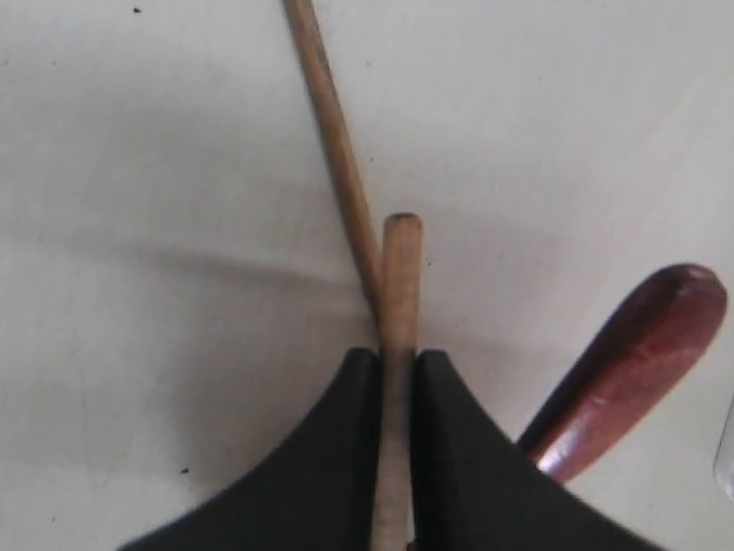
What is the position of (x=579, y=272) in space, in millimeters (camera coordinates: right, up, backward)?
(65, 1, -193)

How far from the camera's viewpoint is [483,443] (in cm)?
8.5

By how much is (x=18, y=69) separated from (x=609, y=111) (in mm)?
149

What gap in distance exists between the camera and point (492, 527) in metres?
0.064

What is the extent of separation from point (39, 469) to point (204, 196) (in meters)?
0.086

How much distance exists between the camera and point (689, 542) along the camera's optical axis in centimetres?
25.1

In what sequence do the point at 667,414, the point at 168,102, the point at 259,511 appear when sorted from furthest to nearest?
1. the point at 667,414
2. the point at 168,102
3. the point at 259,511

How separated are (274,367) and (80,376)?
4.9 cm

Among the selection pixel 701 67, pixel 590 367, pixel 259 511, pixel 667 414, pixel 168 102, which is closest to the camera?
pixel 259 511

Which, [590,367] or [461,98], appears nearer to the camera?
[590,367]

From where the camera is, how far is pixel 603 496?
0.230 meters

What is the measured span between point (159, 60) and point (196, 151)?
0.022 m

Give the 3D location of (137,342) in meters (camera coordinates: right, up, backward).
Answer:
(-0.060, -0.017, -0.170)

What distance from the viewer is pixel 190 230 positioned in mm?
162

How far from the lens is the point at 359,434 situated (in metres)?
0.087

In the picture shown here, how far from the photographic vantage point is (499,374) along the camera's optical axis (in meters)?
0.200

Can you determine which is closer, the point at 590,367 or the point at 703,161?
the point at 590,367

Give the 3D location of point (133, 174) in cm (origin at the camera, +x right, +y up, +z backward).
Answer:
(-5.6, 2.4, -15.4)

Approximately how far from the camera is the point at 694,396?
22.3cm

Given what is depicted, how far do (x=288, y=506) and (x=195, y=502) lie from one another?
0.446 feet

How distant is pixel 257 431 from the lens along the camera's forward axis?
18.7cm

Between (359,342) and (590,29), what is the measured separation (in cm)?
10.6

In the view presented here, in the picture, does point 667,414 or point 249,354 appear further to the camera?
point 667,414
